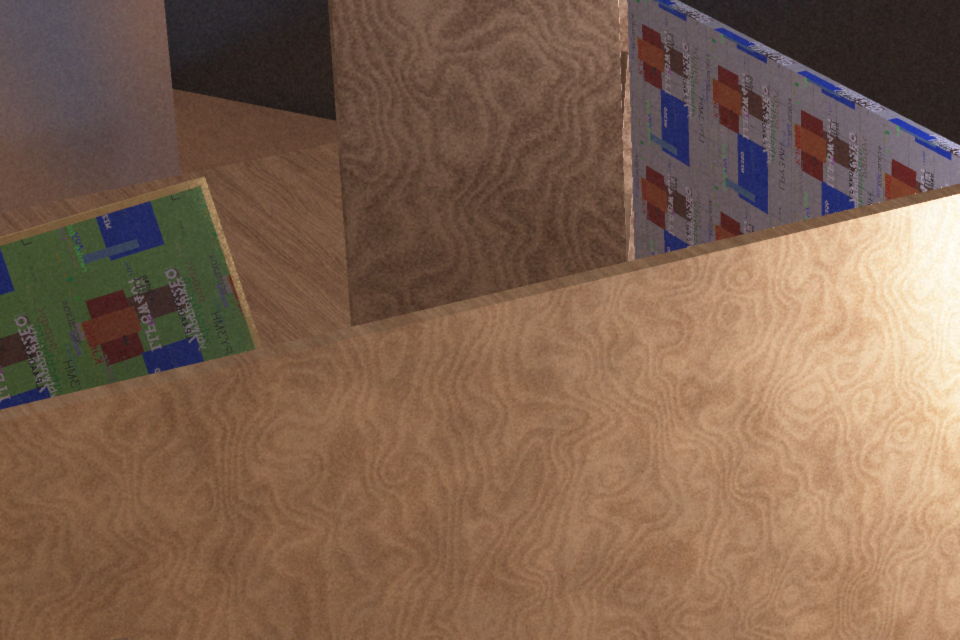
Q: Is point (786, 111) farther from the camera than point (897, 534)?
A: Yes.
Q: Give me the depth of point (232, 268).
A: That's 3.25 m.
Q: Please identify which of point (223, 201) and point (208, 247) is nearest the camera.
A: Point (208, 247) is closest.
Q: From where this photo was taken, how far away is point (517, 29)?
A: About 2.57 m from the camera.
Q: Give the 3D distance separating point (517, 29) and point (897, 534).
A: It's about 0.55 m.
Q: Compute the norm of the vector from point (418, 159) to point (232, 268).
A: Somewhere around 0.66 m.
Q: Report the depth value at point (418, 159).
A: Roughly 2.63 m.
